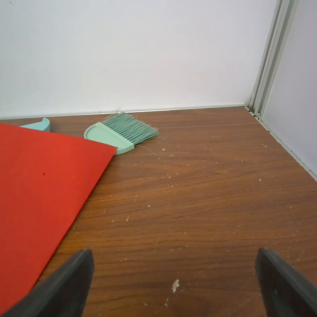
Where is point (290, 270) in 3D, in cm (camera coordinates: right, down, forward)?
(5.8, 4.6, 7.5)

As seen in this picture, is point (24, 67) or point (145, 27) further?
point (24, 67)

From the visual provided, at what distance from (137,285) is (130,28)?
1.383ft

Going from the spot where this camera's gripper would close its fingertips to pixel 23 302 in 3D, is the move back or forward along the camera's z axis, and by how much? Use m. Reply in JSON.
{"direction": "back", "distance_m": 0.034}

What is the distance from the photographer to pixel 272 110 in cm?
41.8

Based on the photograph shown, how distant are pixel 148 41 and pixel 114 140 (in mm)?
215

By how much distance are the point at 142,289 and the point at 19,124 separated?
18.76 inches

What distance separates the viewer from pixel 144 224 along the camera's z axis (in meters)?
0.221

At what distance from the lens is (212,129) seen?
39.6 centimetres

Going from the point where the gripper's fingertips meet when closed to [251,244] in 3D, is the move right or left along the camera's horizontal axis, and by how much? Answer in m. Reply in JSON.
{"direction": "right", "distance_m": 0.099}

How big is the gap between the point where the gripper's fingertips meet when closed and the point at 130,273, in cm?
10.7

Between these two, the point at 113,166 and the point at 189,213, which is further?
the point at 113,166

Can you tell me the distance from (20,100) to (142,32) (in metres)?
0.329

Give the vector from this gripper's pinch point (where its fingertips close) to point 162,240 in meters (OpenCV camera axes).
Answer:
(0.000, 0.037, 0.109)

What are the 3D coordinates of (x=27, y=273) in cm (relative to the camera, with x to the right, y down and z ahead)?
(-13.1, 10.9, 18.5)

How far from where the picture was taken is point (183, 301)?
0.519 feet

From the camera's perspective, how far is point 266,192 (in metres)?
0.248

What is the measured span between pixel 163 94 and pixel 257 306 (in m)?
0.410

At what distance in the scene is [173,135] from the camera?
15.13 inches

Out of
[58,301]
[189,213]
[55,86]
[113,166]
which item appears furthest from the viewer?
[55,86]

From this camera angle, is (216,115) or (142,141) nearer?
(142,141)

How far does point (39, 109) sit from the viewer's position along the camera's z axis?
461 millimetres

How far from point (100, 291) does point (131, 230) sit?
2.50 inches

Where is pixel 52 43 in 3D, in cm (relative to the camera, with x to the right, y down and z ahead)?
(-22.3, -22.6, 38.8)

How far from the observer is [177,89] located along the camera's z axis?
444 millimetres

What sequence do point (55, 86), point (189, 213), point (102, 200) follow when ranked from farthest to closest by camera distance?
point (55, 86)
point (102, 200)
point (189, 213)

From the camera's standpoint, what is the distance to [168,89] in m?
0.442
